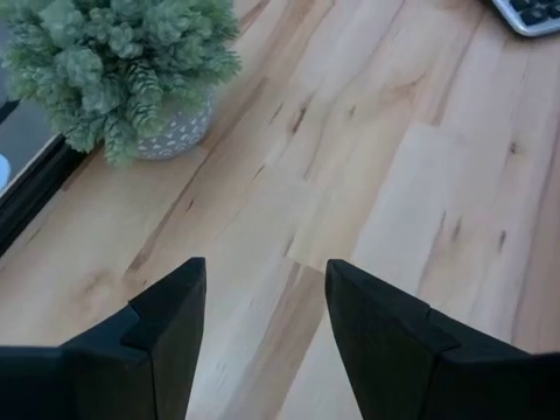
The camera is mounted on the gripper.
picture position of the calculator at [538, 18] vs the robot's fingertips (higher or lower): higher
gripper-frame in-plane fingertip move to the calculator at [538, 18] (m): 0.248 to the right and 0.103 up
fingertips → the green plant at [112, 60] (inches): 7.2
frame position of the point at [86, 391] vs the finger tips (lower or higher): lower
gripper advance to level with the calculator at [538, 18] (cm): 26.1
